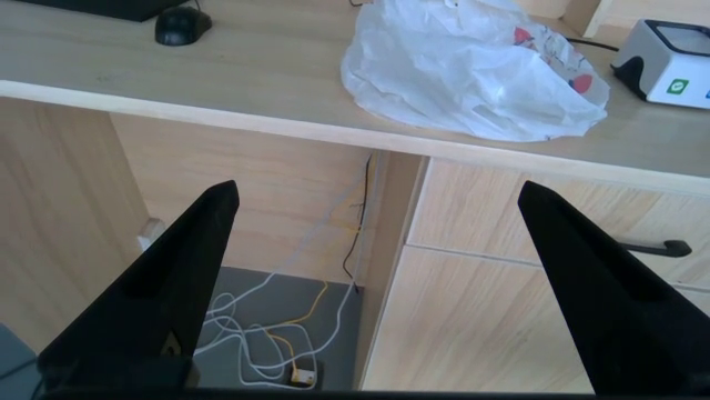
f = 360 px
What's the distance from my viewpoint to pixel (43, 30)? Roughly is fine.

44cm

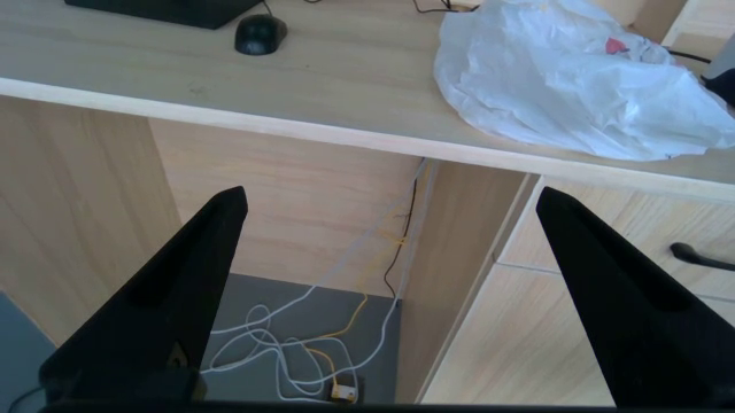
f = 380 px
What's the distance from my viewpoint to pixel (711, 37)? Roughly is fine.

70cm

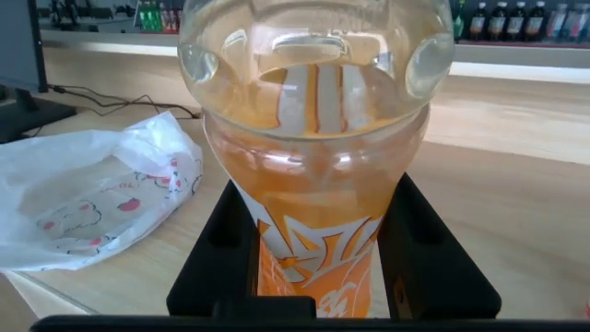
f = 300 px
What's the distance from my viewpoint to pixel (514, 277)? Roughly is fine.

31cm

